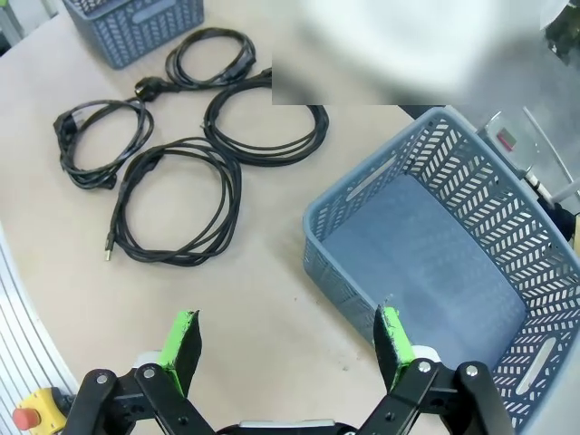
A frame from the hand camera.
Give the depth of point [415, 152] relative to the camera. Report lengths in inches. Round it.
about 15 inches
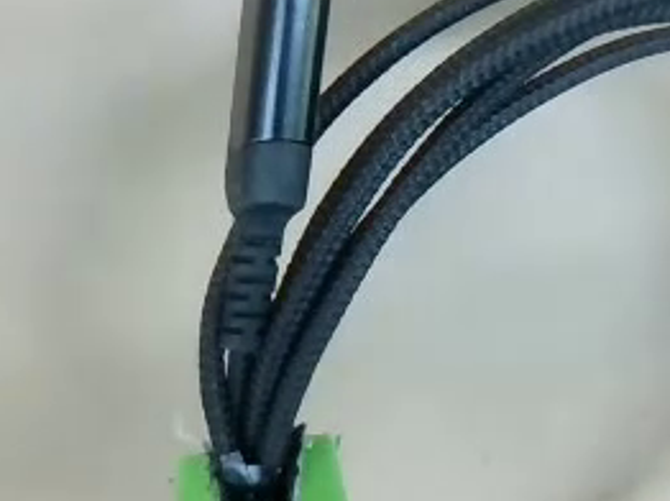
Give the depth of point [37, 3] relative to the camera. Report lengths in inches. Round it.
about 7 inches
